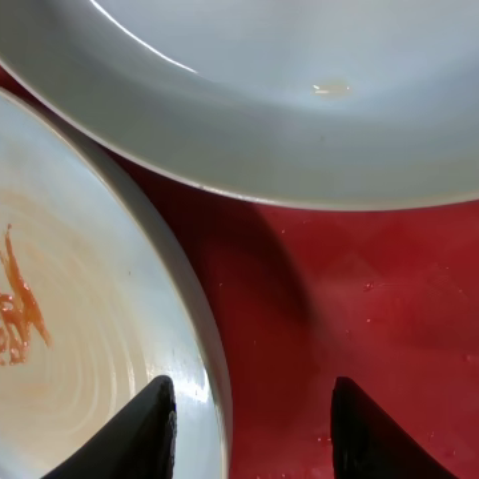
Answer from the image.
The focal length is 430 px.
Prompt: Please say if the plate located at column 19, row 300 is on the left or right of the tool.
Response: Left

Prompt: So how far away from us is the plate located at column 19, row 300 in this picture? A rough figure will do.
Response: 0.14 m

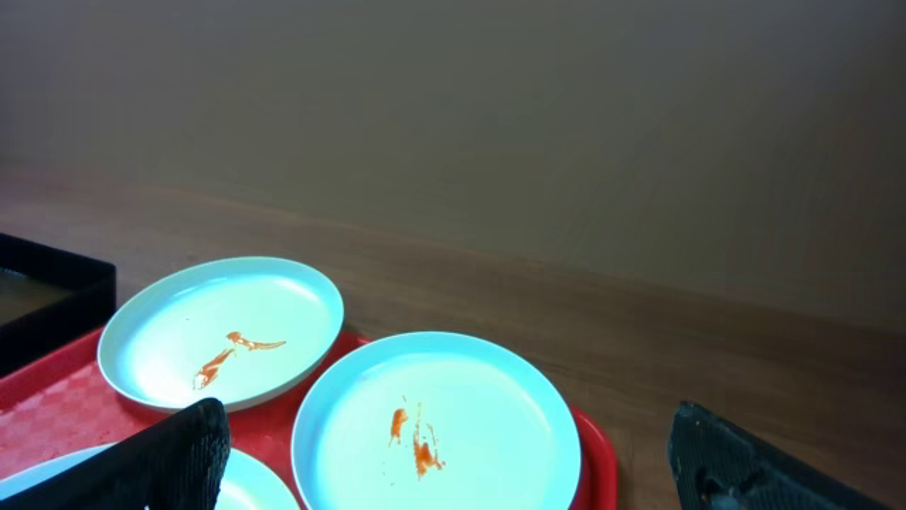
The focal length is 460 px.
Prompt: Please say if the tray located at column 64, row 411 is on the left or right of the tool.
Response: Left

Prompt: So how far away from us is the plate located at column 435, row 425 in this picture? A rough figure will do.
Response: 0.32 m

